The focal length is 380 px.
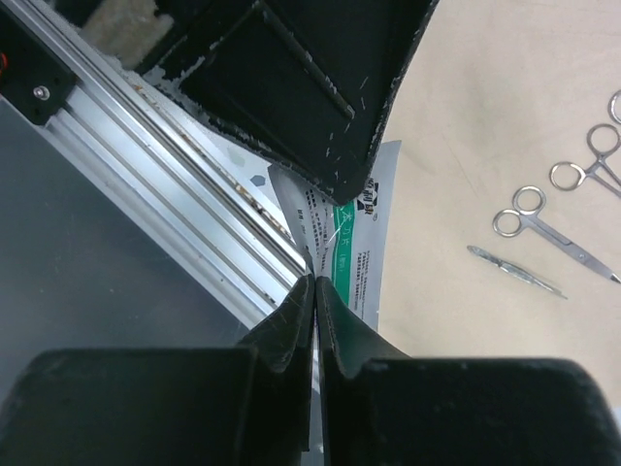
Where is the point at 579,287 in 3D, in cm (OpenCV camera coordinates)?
(25.6, 4.8, 36.9)

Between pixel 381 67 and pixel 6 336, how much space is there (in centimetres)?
60.4

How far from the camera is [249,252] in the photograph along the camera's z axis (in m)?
0.410

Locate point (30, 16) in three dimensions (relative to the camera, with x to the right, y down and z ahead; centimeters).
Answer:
(-27.6, -21.3, 36.3)

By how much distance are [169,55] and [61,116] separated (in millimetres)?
412

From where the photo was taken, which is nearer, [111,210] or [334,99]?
[334,99]

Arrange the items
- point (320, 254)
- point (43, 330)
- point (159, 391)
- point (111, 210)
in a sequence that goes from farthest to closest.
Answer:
point (43, 330) > point (111, 210) > point (320, 254) > point (159, 391)

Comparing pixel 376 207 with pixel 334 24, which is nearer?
pixel 334 24

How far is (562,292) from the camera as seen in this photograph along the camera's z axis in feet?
1.226

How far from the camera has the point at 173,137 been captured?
1.255 feet

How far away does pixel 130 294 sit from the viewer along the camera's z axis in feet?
1.458

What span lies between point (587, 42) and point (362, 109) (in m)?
0.310

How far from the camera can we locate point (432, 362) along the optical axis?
0.033 m

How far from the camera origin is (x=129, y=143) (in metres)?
0.388

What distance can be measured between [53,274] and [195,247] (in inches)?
7.43

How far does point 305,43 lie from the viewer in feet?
0.274

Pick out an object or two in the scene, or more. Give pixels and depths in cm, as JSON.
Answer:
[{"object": "white packet", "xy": [354, 244], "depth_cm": 14.2}, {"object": "wrap sheet", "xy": [505, 97], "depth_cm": 32.5}]

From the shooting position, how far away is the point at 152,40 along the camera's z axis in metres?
0.061
